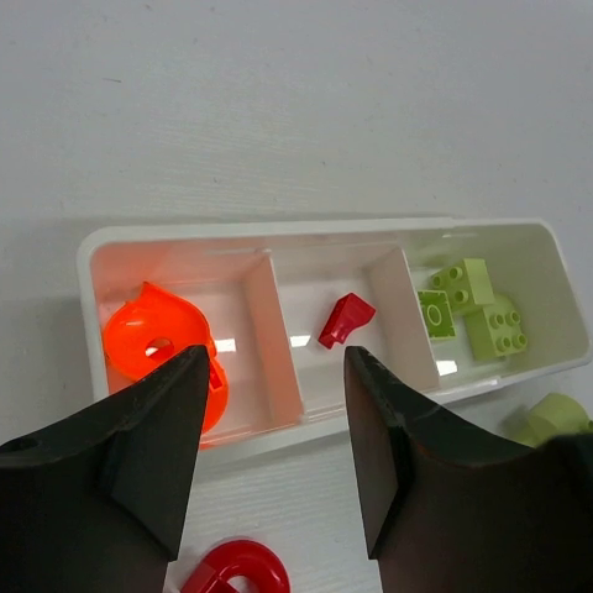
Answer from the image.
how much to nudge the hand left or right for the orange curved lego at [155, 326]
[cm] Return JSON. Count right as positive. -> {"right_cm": -6.2}
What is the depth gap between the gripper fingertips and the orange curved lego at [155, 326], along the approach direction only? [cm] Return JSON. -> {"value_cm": 5.2}
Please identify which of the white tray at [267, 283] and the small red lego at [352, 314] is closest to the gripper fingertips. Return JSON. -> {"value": "white tray"}
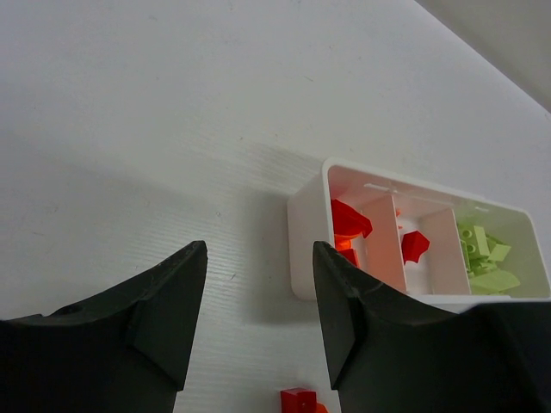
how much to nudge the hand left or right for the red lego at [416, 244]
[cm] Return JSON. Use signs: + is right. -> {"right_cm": 13.5}
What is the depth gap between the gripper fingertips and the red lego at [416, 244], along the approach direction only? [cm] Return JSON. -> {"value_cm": 9.0}
